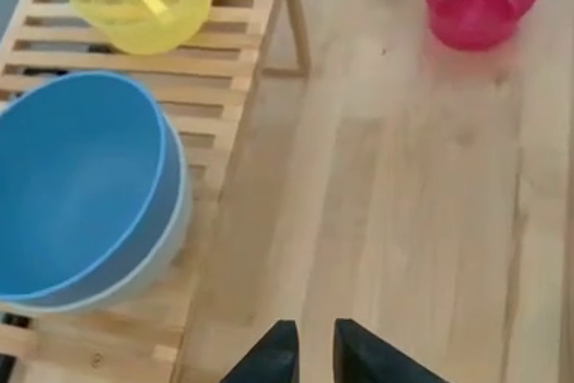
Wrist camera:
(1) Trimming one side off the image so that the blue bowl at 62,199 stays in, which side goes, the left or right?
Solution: right
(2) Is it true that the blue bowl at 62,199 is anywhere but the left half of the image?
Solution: no
